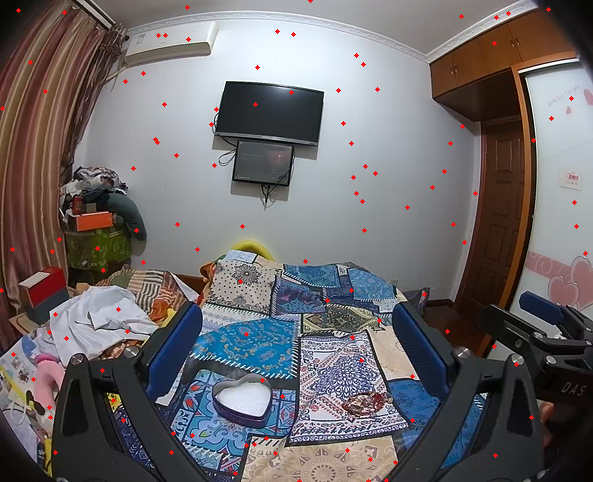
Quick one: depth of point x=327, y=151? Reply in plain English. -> Depth: 1.6 meters.
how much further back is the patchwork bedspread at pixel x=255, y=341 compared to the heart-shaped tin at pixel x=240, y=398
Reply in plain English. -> 0.2 meters more distance.
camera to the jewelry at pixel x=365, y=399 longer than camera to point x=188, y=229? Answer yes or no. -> no
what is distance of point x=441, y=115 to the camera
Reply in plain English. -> Somewhere near 1.6 meters.
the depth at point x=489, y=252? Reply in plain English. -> That's 1.5 meters.
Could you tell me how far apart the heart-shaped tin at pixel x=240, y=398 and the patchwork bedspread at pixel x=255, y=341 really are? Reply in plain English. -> Estimated: 0.2 meters.
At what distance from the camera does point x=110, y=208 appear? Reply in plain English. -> Estimated at 1.1 meters.
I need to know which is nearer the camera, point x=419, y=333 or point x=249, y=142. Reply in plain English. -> Pretty sure it's point x=419, y=333.
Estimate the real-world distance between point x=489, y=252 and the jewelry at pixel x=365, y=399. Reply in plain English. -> Close to 2.1 meters.
